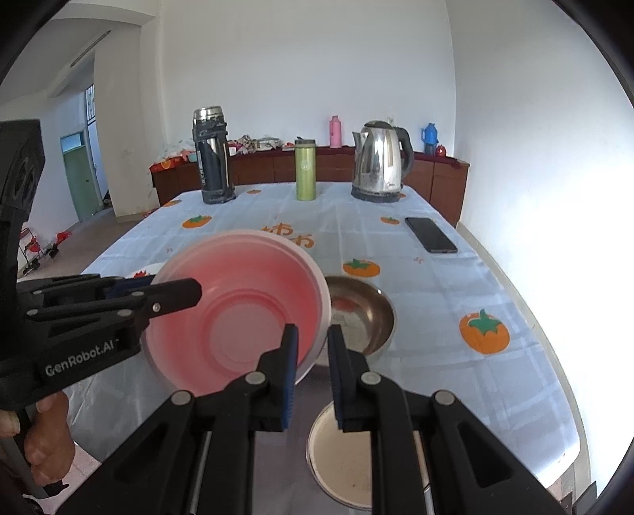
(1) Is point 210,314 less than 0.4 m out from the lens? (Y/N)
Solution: Y
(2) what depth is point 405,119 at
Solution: The range from the camera to point 405,119 is 2.13 m.
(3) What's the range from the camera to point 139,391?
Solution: The distance between the lens and point 139,391 is 0.21 m.
